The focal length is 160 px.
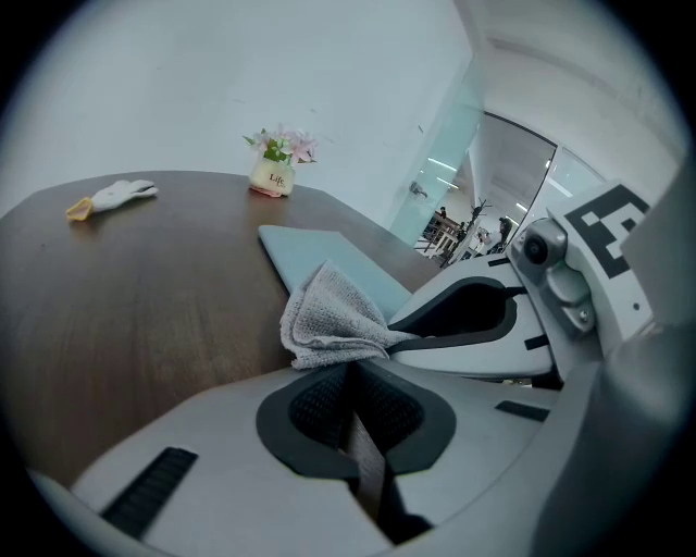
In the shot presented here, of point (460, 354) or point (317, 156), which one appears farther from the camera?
point (317, 156)

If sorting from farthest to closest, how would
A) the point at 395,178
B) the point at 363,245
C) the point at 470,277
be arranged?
the point at 395,178
the point at 363,245
the point at 470,277

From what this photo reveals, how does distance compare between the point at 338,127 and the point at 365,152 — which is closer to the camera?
the point at 338,127

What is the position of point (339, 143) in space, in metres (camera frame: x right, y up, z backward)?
(-0.053, 0.656, -0.667)

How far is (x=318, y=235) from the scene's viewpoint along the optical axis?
0.273 metres

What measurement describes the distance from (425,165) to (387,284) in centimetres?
139.0

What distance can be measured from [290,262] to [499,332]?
19.8 centimetres

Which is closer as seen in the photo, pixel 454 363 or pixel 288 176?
pixel 454 363

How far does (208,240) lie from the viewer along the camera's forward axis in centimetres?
17.1

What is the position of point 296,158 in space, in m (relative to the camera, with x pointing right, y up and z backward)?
(-0.133, 0.293, -0.340)

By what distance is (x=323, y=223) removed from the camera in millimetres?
372

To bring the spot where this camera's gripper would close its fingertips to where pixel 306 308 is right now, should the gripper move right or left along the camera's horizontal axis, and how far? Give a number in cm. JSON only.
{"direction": "left", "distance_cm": 3.0}

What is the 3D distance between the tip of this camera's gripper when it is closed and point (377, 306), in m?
0.084

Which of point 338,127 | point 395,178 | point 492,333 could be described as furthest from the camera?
point 395,178

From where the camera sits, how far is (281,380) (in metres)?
0.066

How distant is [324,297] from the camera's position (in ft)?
0.282

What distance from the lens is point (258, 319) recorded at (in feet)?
0.417

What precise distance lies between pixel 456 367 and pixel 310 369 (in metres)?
0.084

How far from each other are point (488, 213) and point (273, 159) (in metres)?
4.735

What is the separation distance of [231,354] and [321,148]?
0.845 m

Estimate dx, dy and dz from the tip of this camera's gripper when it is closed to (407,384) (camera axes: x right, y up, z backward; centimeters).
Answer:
(1.8, 0.5, 4.5)

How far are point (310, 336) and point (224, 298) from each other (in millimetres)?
104

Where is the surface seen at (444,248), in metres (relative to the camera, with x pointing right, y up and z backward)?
(2.226, 0.699, -3.580)

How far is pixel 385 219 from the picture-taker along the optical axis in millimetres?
1310

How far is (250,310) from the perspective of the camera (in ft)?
0.427

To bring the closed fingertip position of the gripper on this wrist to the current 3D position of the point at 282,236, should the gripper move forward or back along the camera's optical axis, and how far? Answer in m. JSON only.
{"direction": "forward", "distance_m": 0.111}

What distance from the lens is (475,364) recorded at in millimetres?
73
